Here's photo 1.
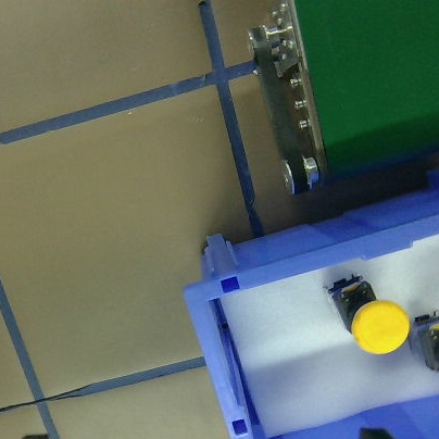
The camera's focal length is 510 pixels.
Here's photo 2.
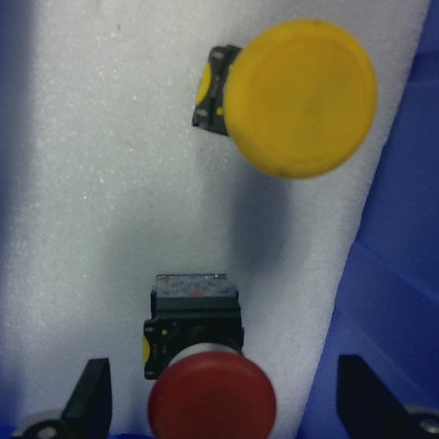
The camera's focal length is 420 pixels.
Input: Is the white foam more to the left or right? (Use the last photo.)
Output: Left.
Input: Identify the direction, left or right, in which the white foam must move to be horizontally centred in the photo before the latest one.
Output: Left.
